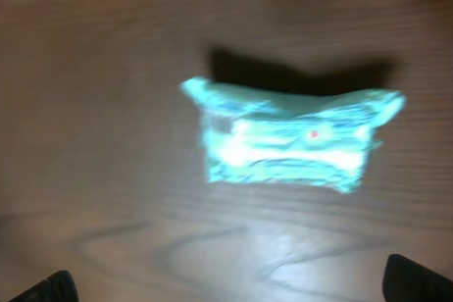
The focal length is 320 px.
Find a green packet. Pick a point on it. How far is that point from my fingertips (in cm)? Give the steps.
Where the fingertips would meet: at (219, 291), depth ≈ 9.5 cm
Green packet: at (292, 138), depth ≈ 19.3 cm
Forward = object depth - fingertip depth = 19.3 - 9.5 = 9.8 cm
Right of the fingertips ≈ 4.4 cm
Down from the fingertips ≈ -5.7 cm
Straight-line distance = √(forward² + right² + down²) = √(9.8² + 4.4² + (-5.7)²) = 12.2 cm
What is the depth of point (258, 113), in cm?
18.9
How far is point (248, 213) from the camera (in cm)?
25.9
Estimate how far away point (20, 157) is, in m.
0.30
